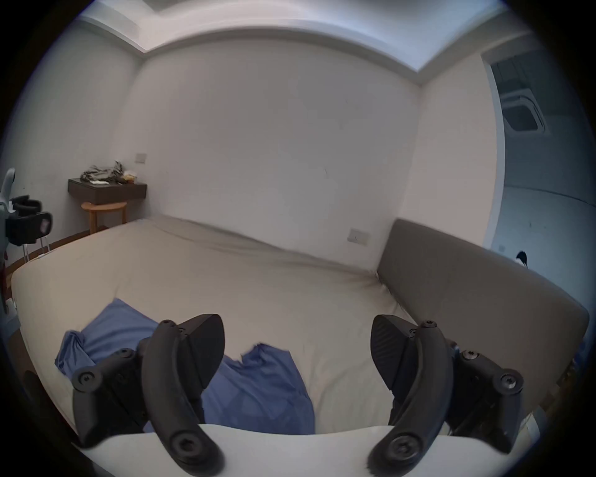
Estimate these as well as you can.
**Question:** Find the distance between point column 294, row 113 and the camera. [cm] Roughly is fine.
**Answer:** 113

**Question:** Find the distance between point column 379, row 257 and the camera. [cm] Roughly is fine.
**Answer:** 142

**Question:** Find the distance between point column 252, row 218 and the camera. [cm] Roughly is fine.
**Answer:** 134

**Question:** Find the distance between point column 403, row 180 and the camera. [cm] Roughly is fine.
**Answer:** 126

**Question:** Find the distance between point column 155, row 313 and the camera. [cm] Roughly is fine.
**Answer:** 42

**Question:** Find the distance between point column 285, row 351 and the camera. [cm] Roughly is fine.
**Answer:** 47

